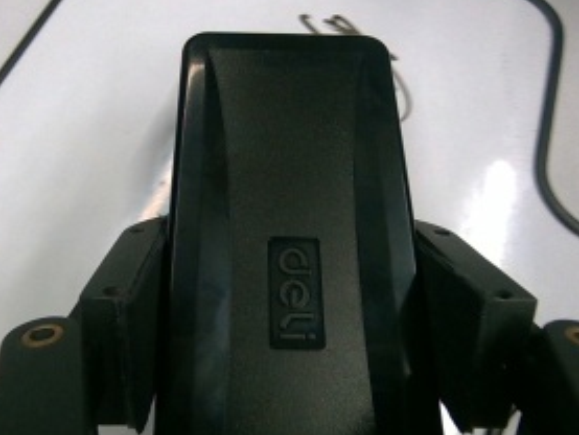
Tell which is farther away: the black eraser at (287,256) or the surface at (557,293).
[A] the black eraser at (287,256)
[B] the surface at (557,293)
[B] the surface at (557,293)
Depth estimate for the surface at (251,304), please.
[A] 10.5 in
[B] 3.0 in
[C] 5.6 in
[B] 3.0 in
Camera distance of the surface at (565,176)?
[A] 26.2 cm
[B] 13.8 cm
[B] 13.8 cm
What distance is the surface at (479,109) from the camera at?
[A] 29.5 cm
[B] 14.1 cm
[B] 14.1 cm
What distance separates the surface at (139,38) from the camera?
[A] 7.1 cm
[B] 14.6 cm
[B] 14.6 cm
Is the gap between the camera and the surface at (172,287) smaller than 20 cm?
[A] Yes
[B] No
[A] Yes
